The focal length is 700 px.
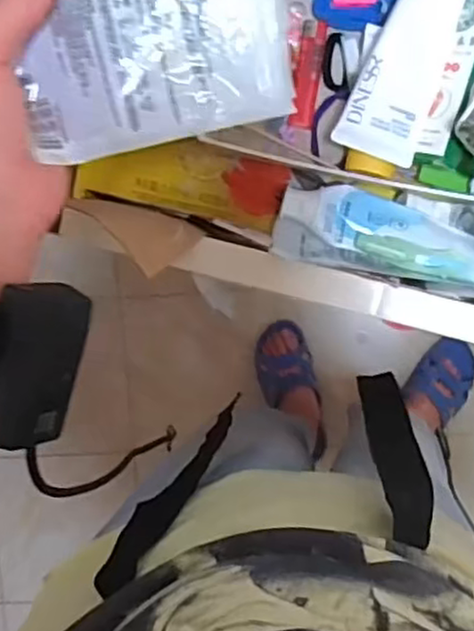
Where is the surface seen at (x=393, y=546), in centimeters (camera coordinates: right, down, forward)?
(7.0, 10.3, 30.9)

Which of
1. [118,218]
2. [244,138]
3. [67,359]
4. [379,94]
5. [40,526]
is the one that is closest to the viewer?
[67,359]

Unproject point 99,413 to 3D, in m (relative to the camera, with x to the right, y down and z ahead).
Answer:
(-0.273, 0.195, 1.417)

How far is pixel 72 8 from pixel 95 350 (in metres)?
1.125

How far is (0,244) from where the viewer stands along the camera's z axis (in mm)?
306

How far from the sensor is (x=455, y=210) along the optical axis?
514 millimetres

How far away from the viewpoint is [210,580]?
29.4 cm

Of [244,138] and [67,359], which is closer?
[67,359]

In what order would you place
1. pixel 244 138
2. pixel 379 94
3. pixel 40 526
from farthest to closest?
pixel 40 526 > pixel 244 138 > pixel 379 94

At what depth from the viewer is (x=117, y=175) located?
559 mm

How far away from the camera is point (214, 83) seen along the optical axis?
33.7 cm

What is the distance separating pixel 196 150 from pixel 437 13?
204mm

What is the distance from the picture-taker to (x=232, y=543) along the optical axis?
318mm

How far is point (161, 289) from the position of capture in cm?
142.7

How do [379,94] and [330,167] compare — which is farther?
[330,167]

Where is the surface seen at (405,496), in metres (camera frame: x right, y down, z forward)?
(0.089, 0.095, 0.364)

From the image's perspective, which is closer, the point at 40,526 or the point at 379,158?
the point at 379,158

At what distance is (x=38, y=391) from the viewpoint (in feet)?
0.981

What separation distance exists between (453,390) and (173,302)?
57.5 cm

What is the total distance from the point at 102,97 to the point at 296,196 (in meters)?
0.204

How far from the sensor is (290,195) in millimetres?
512

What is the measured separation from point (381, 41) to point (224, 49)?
0.639 feet

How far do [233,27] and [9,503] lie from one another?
1.275m
